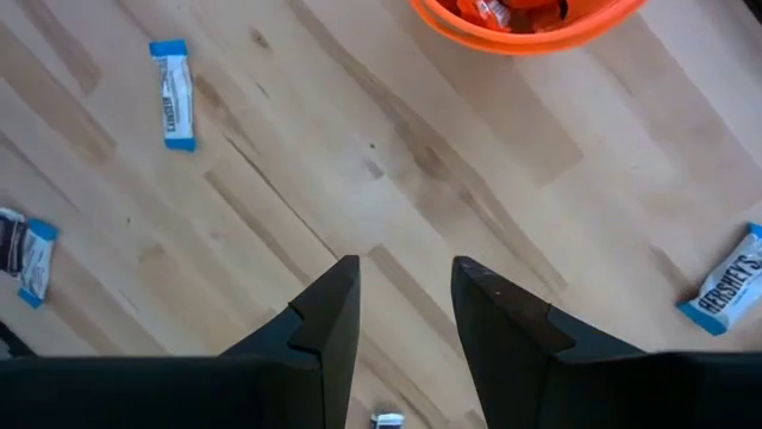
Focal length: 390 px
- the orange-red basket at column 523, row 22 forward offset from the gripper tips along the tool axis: 15.6 cm
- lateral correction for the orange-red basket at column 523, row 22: Right
